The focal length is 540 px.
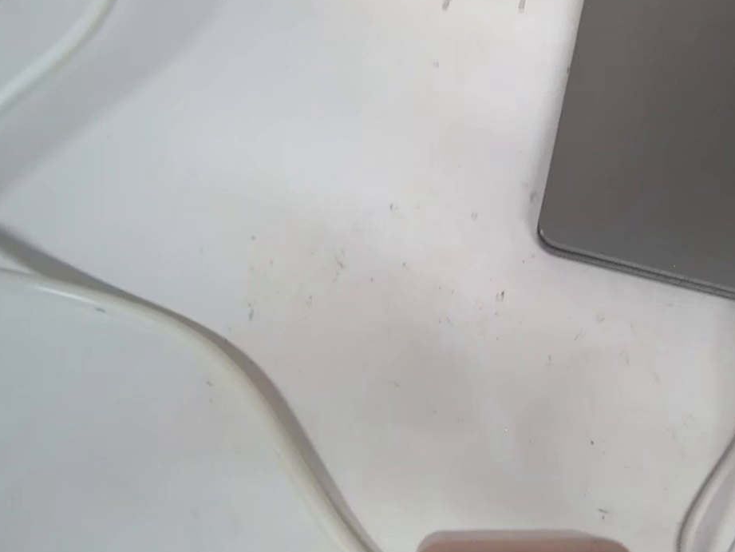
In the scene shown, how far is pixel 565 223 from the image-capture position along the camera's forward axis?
21.5cm

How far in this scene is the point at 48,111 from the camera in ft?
0.948

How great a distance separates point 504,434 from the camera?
20.1 centimetres

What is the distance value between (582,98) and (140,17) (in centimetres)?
21.5

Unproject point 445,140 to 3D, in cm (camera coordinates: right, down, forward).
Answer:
(3.8, -5.8, 25.2)

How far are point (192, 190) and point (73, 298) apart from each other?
6.0 centimetres

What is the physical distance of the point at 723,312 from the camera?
7.87 inches

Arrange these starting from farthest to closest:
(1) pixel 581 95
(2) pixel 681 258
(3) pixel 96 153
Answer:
1. (3) pixel 96 153
2. (1) pixel 581 95
3. (2) pixel 681 258

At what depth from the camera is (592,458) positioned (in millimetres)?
192

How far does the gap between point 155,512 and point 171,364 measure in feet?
0.167

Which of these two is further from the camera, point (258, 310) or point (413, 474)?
point (258, 310)

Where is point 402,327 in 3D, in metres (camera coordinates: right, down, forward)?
(0.016, 0.020, 0.224)

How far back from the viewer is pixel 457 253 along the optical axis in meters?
0.231

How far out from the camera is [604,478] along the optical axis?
0.188 m

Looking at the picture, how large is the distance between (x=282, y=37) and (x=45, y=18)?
0.110 meters

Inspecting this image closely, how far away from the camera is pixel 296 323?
233 millimetres

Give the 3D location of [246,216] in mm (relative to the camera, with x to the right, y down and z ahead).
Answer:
(-47, -23, 254)

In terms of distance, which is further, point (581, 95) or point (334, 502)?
point (581, 95)

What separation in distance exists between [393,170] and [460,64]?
2.53 inches

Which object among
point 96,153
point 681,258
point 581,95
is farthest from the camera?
point 96,153

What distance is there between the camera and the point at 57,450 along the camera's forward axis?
0.232 meters

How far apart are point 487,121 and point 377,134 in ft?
0.168

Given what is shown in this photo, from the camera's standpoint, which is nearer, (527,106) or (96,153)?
(527,106)
